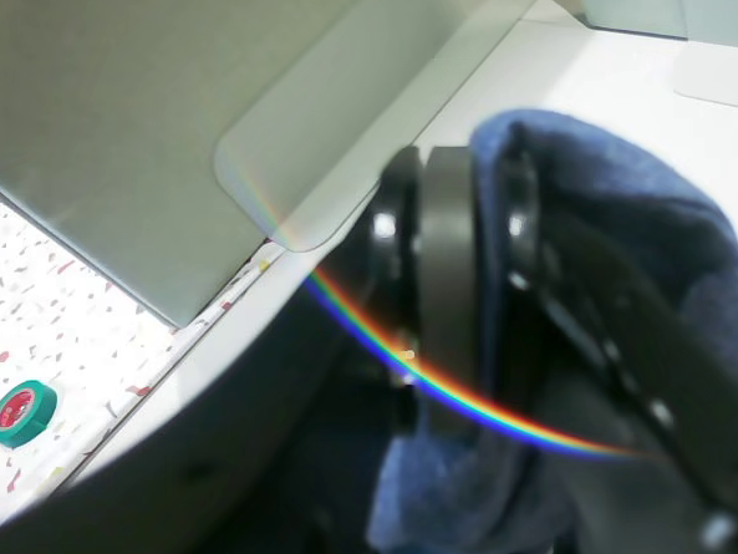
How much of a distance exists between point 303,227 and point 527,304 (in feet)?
1.613

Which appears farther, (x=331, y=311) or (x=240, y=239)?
(x=240, y=239)

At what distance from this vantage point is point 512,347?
94mm

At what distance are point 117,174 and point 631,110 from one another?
36.4 cm

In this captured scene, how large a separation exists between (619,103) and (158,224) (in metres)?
0.349

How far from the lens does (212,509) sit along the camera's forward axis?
0.057m

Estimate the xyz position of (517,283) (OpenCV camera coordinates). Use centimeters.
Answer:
(2.0, 0.1, 9.2)

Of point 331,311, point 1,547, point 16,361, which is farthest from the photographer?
point 16,361

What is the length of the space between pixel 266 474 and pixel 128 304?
23.52 inches

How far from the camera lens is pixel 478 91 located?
57.7 centimetres

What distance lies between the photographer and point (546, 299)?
0.284ft

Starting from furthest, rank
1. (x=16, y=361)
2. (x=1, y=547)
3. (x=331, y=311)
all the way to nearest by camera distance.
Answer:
(x=16, y=361) → (x=331, y=311) → (x=1, y=547)

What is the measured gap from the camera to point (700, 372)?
6.6 centimetres

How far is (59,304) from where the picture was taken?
2.218 feet

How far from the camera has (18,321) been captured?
2.259ft

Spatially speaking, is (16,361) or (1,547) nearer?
(1,547)

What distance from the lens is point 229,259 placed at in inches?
22.22

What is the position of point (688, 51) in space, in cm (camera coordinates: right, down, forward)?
(24.8, -17.6, 48.5)

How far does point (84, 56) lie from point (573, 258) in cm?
43.5

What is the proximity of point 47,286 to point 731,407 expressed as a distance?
2.347 feet

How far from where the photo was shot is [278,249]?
1.887 feet

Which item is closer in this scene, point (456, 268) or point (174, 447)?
point (174, 447)

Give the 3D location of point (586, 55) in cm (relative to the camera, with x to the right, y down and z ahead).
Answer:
(18.2, -18.6, 53.9)
